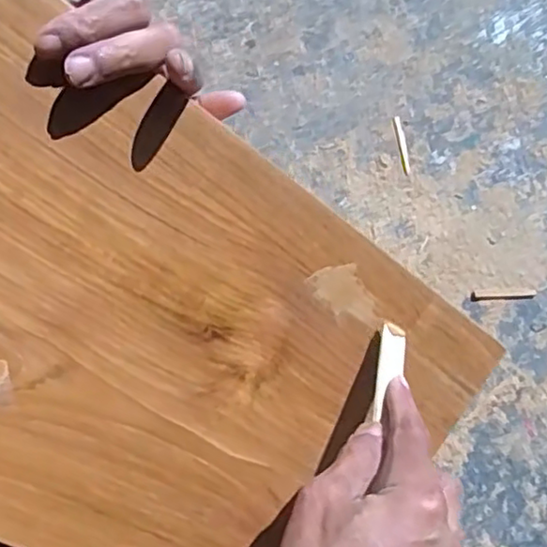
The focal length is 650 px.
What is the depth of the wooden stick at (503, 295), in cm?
55.9
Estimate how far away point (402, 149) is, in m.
0.603
